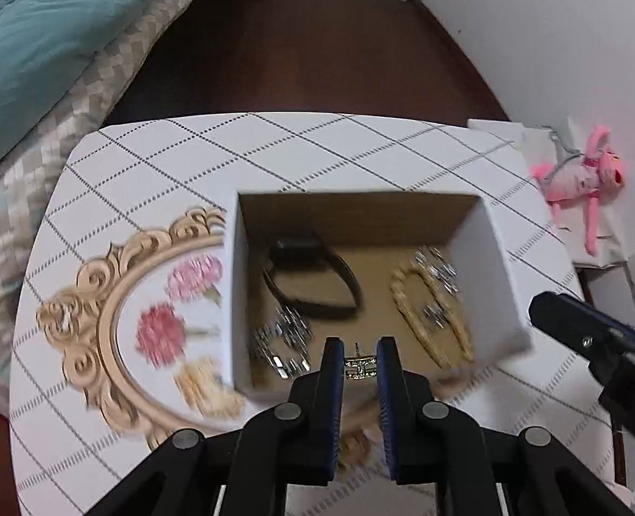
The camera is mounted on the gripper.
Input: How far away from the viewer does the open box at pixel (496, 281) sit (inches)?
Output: 8.0 in
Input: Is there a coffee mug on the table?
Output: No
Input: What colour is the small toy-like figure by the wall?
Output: Pink
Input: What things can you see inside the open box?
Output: A black band, a beaded bracelet and silvery jewellery
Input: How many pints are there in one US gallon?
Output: 8 pints
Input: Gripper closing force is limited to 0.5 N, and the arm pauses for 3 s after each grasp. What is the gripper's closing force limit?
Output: 0.5 N
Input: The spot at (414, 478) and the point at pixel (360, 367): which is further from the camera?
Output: the point at pixel (360, 367)
